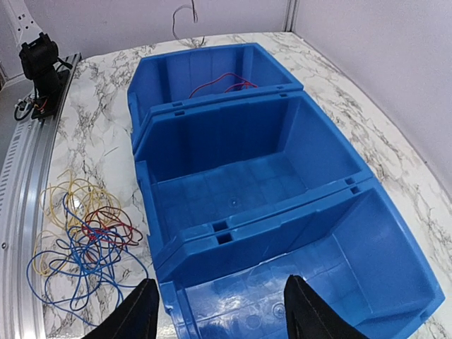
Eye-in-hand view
Input: How far must I push the gripper forward so the fingertips line up with the blue bin at pixel (347, 241)?
Output: Roughly 5.4 inches
Input: To get my fingers lined up with the blue bin at pixel (347, 241), which way and how far do I move sideways?
Output: Right: 6.2 inches
